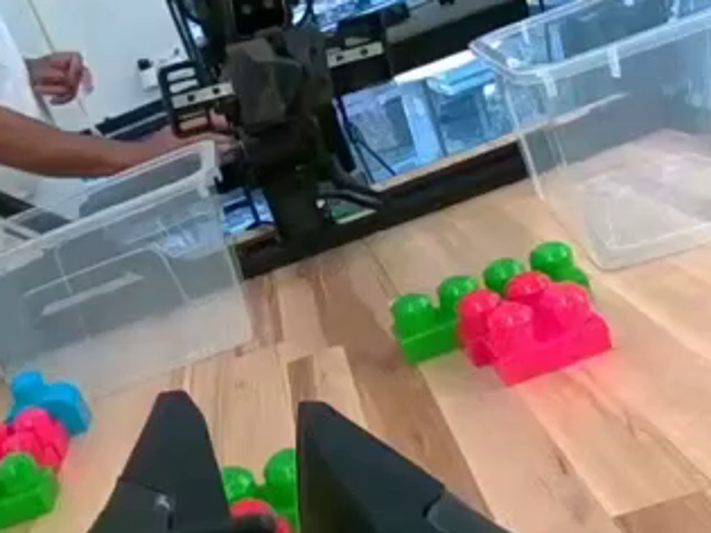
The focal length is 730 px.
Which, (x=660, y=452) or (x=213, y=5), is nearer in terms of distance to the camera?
(x=660, y=452)

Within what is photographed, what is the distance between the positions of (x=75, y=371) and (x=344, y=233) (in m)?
0.310

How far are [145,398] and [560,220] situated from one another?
37.1cm

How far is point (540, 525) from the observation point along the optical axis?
1.088 feet

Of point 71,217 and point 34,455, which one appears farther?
point 71,217

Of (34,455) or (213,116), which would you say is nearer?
(34,455)

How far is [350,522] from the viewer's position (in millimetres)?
77

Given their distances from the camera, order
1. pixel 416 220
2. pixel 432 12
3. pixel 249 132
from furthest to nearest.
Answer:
pixel 432 12 → pixel 416 220 → pixel 249 132

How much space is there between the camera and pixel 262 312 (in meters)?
0.663

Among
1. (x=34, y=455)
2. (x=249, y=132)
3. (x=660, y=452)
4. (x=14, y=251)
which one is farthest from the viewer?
(x=249, y=132)

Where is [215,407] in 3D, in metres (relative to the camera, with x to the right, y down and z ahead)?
(-0.103, 0.103, 0.522)

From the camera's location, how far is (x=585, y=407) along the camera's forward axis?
0.402m

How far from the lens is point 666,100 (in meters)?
0.478

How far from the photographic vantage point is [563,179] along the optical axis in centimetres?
51.5

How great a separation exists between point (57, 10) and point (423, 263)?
2965 millimetres

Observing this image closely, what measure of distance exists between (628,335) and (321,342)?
219 mm

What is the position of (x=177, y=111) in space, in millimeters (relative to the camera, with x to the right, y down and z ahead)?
(-140, -121, 565)

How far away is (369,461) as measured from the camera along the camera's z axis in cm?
8.6

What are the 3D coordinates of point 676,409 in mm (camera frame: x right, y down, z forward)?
(153, 70, 381)

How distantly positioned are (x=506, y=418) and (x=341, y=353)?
0.163 meters

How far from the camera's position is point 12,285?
0.550 m

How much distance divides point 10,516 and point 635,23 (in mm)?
631

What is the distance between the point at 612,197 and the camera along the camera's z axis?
0.508 meters
